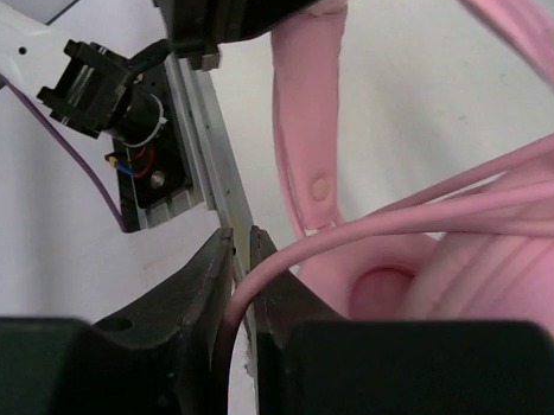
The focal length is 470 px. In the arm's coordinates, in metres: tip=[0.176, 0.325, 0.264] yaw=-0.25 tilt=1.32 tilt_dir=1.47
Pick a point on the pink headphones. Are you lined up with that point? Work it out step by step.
Pink headphones: pixel (539, 247)
Going straight down, the gripper lands at: (408, 319)
Gap right in the image ~ 0.082 m
Gap up in the image ~ -0.011 m (measured in the arm's xy plane; from this camera angle, the point appears above the landing spot)
Image right, in the arm's axes = (cos(yaw), sin(yaw)) = (cos(-0.25), sin(-0.25)) = (0.969, -0.247)
Image up, in the arm's axes = (-sin(yaw), cos(yaw)) = (0.247, 0.969)
Move = gap right * image right + gap up * image up = 0.082 * (0.969, -0.247) + (-0.011) * (0.247, 0.969) = (0.077, -0.031) m
Goal = tip + move = (0.176, 0.325) + (0.077, -0.031) = (0.253, 0.294) m
Distance to move = sqrt(0.077**2 + (-0.031)**2) = 0.083 m
Lined up (within 0.02 m)? 0.083 >= 0.02, so no
